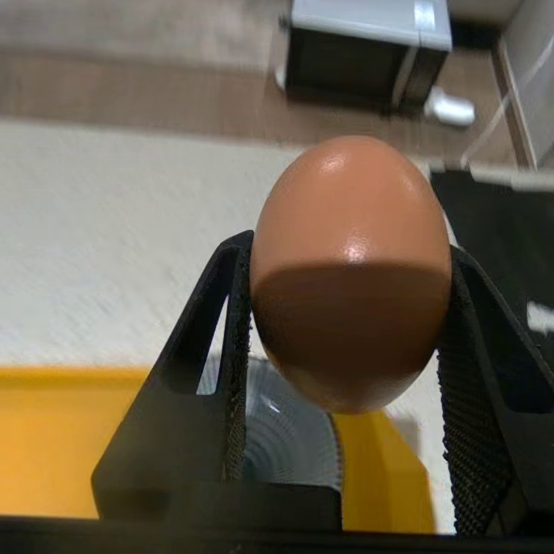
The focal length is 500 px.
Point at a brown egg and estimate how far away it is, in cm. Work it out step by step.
Pixel: (350, 270)
Opposite edges: (250, 274), (450, 274)
Span in pixels = 450 − 250 = 200 px
Physical span ≈ 3.9 cm
Depth = focal length × physical span ÷ span in pixels = 500 × 3.9 ÷ 200 = 9.8 cm
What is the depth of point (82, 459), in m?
0.299
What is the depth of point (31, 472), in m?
0.292
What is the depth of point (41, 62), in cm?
164.4
